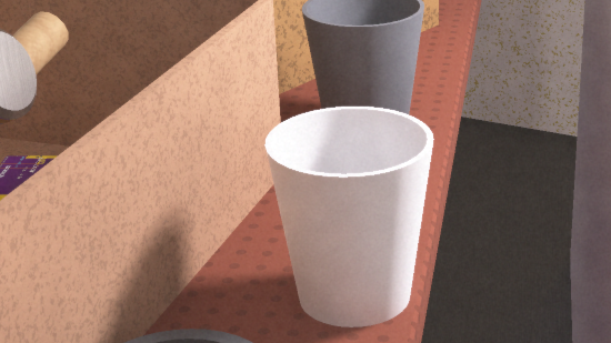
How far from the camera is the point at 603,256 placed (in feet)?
4.561

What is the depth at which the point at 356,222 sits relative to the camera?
0.558m

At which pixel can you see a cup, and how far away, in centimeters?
(364,51), 75.5 centimeters

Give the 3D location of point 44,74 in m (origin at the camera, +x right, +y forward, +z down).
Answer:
(-0.175, 0.788, -0.065)

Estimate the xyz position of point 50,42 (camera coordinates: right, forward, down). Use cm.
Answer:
(-14.7, 67.7, -7.5)

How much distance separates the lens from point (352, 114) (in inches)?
24.30

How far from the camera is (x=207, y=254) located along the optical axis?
0.662 meters

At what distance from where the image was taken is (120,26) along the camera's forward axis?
2.459 feet

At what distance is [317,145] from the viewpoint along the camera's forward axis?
619mm

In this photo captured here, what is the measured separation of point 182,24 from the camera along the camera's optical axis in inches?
28.85

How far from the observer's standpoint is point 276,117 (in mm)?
737
